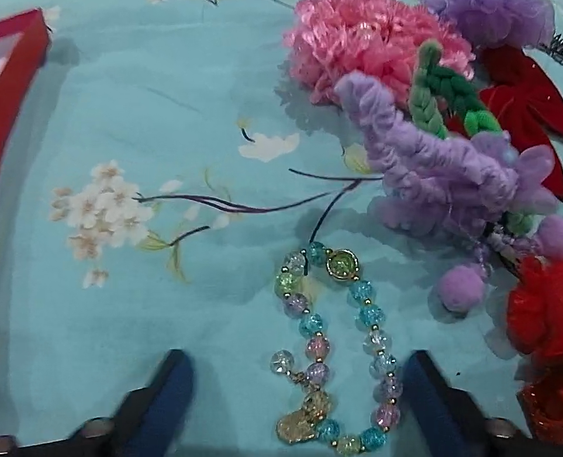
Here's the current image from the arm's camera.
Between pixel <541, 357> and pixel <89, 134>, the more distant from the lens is pixel <89, 134>.
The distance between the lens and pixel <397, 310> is 5 inches.
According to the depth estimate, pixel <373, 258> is 5 inches from the camera.
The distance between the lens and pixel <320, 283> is 5 inches.
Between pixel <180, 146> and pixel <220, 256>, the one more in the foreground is pixel <220, 256>.
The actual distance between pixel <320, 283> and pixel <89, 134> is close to 5 inches.
